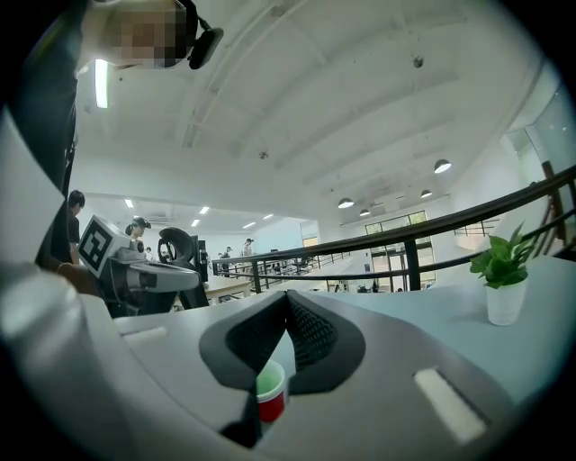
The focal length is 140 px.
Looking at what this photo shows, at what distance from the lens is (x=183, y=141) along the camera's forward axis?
7.105 feet

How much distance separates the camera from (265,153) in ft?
8.237

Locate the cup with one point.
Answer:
(271, 393)

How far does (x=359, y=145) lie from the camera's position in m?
3.497

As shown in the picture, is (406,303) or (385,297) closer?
(406,303)

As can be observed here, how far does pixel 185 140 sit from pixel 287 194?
3438mm

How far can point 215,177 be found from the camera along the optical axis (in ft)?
9.640

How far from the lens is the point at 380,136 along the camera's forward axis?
307.6cm

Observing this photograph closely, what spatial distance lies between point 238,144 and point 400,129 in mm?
4406

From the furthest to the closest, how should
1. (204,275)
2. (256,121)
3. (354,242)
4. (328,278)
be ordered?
1. (256,121)
2. (204,275)
3. (328,278)
4. (354,242)

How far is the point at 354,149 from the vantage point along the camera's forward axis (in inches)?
143.61

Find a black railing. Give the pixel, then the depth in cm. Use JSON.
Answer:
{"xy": [405, 239], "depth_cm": 57.9}

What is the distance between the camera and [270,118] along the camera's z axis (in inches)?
93.38

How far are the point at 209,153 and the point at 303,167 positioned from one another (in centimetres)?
295.6

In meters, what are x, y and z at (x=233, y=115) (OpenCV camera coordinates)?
(-1.086, -2.144, 2.143)

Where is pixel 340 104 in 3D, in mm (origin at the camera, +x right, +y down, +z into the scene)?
(1114, -2580, 2258)

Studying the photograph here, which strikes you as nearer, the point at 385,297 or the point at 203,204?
the point at 385,297

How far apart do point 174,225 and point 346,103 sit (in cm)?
763.8

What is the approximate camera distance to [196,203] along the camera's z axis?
262.2 cm
